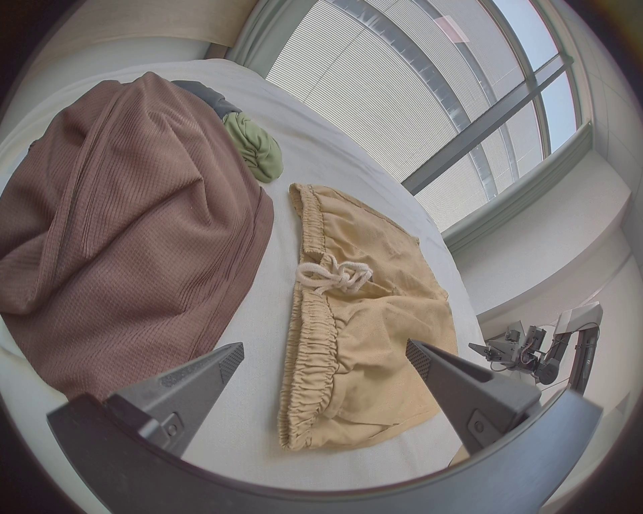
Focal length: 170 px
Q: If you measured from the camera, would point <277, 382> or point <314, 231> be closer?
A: Point <277, 382>
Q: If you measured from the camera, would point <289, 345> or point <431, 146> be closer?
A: Point <289, 345>
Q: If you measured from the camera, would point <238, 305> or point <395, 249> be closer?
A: Point <238, 305>
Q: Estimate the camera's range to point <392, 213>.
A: 544 mm
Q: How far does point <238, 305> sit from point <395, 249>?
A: 352 mm
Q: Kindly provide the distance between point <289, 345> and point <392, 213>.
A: 532 mm
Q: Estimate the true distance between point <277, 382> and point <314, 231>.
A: 170 mm
